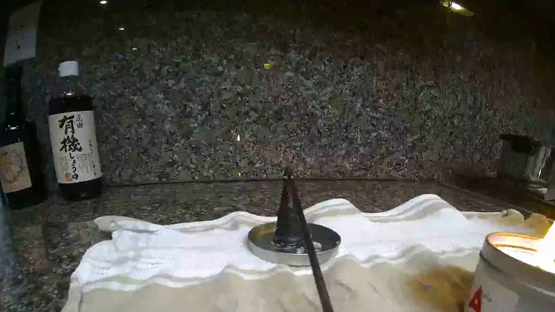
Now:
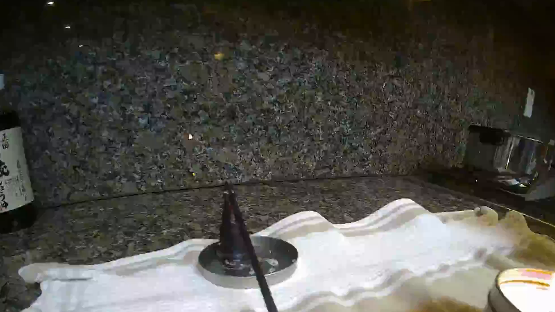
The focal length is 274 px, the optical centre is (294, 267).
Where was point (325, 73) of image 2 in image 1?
[366, 81]
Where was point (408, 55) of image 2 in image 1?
[446, 66]
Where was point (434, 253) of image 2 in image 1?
[451, 238]
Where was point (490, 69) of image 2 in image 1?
[527, 83]
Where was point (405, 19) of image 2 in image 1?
[443, 33]
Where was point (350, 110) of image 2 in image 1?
[388, 117]
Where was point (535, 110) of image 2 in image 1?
out of view
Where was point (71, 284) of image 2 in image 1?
[139, 234]
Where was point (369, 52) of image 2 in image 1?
[408, 63]
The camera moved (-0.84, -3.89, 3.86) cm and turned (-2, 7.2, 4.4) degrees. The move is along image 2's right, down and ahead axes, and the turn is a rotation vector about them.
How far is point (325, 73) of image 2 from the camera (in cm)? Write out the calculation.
Same point in image 1: (366, 81)
Lens distortion: too large to triangulate
Estimated depth ≈ 48.6 cm
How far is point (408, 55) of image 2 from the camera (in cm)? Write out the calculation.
Same point in image 1: (446, 66)
Lens distortion: too large to triangulate
Estimated depth ≈ 54.8 cm
